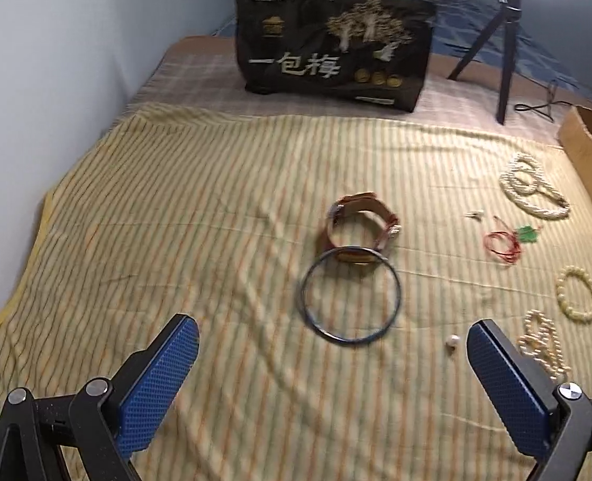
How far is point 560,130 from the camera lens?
35.2cm

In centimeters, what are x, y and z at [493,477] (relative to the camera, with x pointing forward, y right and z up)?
(14.9, 12.9, -16.7)

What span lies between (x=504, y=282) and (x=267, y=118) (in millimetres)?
292

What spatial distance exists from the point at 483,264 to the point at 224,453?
247mm

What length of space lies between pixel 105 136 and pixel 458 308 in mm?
412

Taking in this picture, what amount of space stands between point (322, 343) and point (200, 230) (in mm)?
135

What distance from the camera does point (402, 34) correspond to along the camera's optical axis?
30.6 cm

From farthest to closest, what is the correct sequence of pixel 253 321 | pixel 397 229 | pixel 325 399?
1. pixel 397 229
2. pixel 253 321
3. pixel 325 399

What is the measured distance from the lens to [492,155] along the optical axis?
32.7cm

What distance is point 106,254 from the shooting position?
25.3cm

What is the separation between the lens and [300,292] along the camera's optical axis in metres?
0.238

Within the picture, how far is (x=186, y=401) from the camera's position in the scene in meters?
0.191

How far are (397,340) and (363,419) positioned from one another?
61mm

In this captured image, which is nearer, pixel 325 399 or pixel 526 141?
pixel 325 399

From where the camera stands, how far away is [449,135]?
347 millimetres

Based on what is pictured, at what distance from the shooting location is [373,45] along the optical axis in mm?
324

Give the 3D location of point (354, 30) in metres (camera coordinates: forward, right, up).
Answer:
(0.315, 0.062, 0.241)

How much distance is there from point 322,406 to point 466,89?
0.491m

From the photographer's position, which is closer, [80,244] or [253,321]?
[253,321]

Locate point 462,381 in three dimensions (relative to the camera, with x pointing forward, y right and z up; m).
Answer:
(0.194, 0.114, -0.102)

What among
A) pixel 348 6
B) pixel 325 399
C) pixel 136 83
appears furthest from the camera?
pixel 136 83

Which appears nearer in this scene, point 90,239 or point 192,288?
point 192,288

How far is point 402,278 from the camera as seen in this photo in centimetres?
24.3
